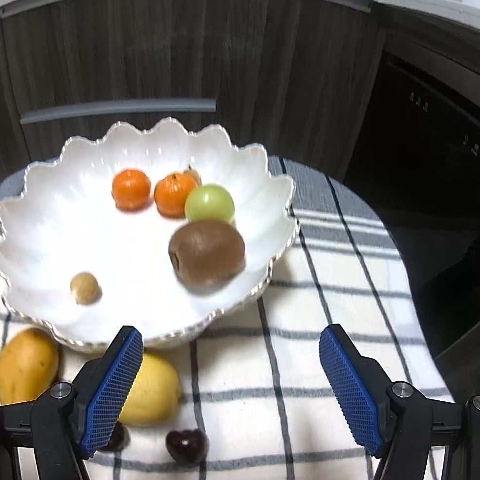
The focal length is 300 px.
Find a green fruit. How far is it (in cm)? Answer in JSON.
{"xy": [209, 204], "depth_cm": 27.3}
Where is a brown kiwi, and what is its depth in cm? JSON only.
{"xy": [207, 252], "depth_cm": 23.4}
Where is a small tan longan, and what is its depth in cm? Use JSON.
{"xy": [85, 288], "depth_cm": 22.9}
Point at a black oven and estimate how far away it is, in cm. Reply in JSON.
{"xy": [469, 185], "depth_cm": 36.7}
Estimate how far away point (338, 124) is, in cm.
76.1
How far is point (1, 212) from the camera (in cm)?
22.3
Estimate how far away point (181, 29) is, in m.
0.558
